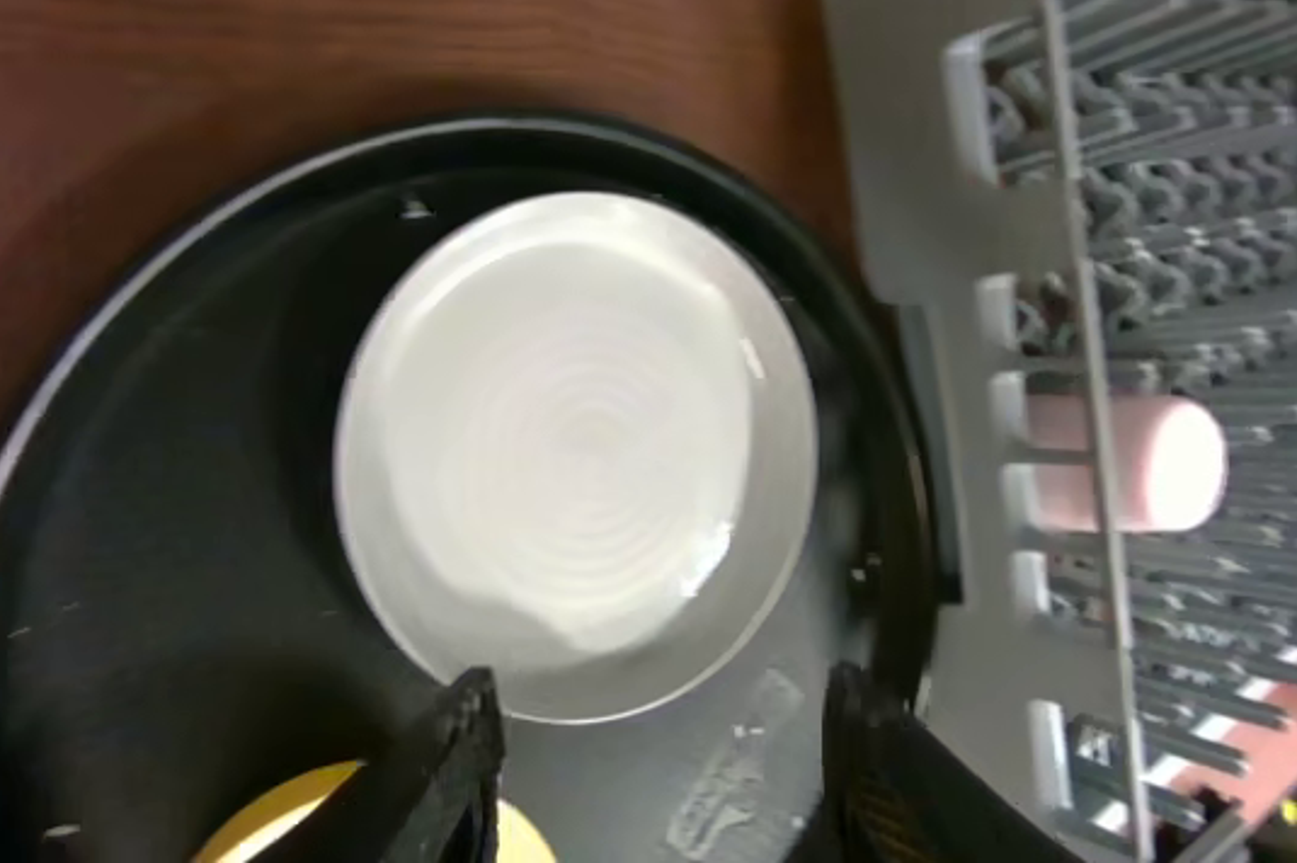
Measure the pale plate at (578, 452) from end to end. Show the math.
Actual size ~ 18.7 cm
Opposite edges: (575, 192), (575, 723)
Size in the image = 723 - 192 = 531 px
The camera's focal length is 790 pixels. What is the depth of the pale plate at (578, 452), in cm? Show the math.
Distance from the camera = focal length * actual size / size in the image = 790 * 18.7 / 531 = 27.8 cm
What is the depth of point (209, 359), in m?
0.234
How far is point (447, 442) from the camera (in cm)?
27.0
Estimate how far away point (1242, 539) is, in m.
0.416
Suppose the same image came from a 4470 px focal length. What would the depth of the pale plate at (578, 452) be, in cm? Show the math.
Distance from the camera = focal length * actual size / size in the image = 4470 * 18.7 / 531 = 157.4 cm
